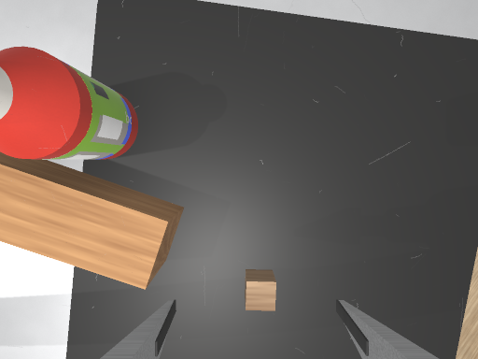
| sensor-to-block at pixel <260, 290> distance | 23 cm |
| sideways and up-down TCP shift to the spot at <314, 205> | right: 6 cm, up: 3 cm |
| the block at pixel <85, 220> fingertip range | 13 cm |
